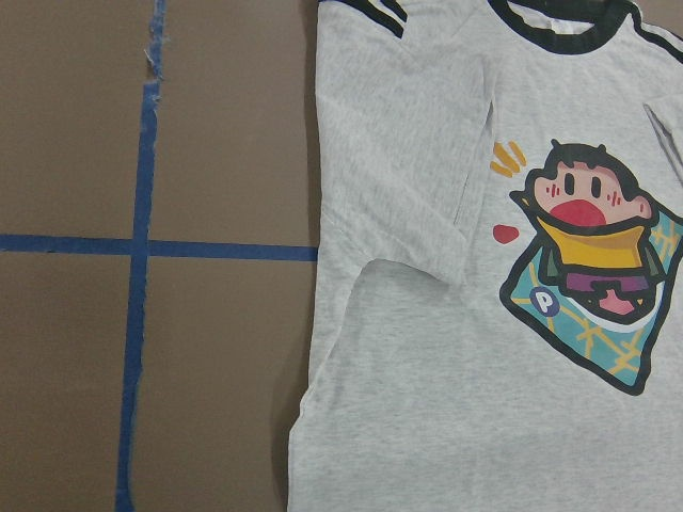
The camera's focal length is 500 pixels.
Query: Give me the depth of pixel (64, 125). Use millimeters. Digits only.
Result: 307
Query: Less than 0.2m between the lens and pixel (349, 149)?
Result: No
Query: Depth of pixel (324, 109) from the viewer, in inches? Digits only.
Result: 14.3
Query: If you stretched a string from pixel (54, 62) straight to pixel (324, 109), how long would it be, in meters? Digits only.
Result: 0.178
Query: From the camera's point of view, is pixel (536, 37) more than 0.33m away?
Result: Yes
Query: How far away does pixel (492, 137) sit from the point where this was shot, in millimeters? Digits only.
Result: 405
